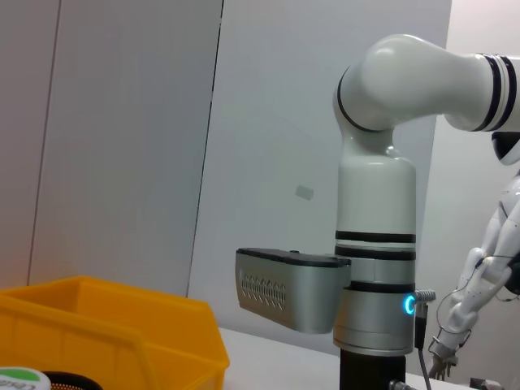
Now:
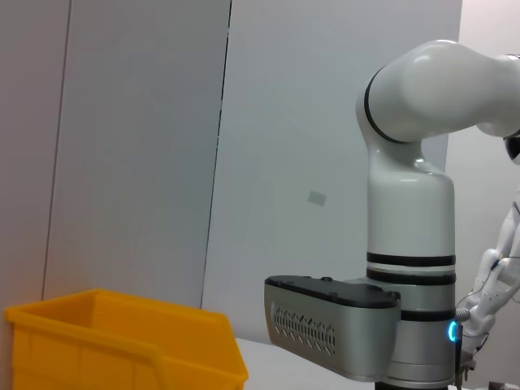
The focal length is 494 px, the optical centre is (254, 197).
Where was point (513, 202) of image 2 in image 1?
[500, 202]
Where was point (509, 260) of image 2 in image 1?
[493, 259]
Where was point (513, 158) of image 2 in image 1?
[500, 158]
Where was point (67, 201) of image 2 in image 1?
[53, 188]
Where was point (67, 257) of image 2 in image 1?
[52, 244]
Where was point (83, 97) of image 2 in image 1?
[71, 85]
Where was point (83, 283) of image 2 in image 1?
[68, 270]
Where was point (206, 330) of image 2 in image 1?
[189, 317]
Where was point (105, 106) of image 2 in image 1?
[93, 94]
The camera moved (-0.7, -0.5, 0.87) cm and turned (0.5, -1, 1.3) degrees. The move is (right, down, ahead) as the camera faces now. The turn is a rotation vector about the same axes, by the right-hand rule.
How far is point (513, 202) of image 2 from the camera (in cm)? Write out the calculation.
Same point in image 1: (500, 202)
Lens distortion: small
Corrected for the turn = (500, 202) rotated by (-0.5, 1, -1.3) degrees = (511, 201)
Shift in x = 511 - 513 = -2 px, too small to triangulate
Depth: about 202.9 cm
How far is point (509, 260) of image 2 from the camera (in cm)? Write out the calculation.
Same point in image 1: (493, 259)
Lens distortion: small
Corrected for the turn = (493, 259) rotated by (-0.5, 1, -1.3) degrees = (505, 258)
Shift in x = 505 - 509 = -4 px, too small to triangulate
Depth: about 182.7 cm
